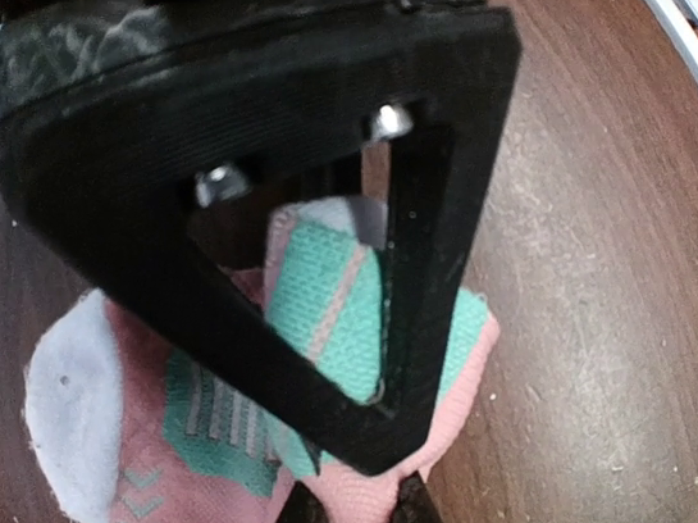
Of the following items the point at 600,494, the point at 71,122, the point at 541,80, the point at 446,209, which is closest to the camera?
the point at 71,122

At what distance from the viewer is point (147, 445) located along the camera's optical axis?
0.112 meters

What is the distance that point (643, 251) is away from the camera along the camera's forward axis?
0.111 metres

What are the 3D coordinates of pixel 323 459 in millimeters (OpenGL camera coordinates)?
(-5, -39, -78)

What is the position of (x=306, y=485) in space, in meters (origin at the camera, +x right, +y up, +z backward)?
(-0.009, -0.045, -0.079)

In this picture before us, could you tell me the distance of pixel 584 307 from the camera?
0.111 metres

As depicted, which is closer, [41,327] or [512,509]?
[512,509]

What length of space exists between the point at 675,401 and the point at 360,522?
103mm

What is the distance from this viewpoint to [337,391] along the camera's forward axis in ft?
0.212

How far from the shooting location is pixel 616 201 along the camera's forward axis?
11.4 cm

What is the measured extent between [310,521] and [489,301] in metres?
0.075

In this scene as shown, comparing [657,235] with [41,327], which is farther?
[41,327]

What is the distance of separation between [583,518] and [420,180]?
0.377 feet

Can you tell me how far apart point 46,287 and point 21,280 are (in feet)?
0.058

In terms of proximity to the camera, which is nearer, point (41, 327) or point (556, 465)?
point (556, 465)

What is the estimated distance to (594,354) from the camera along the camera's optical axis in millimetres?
109

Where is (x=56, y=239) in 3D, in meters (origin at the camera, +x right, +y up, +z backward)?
(-0.029, 0.002, -0.036)

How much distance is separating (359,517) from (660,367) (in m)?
0.099

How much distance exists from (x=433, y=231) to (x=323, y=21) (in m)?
0.033

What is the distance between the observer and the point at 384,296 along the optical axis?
0.073 m

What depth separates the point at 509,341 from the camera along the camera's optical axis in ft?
0.371

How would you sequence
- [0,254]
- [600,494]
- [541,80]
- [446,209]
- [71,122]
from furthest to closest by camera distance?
[0,254]
[541,80]
[600,494]
[446,209]
[71,122]

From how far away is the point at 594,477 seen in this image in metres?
0.103
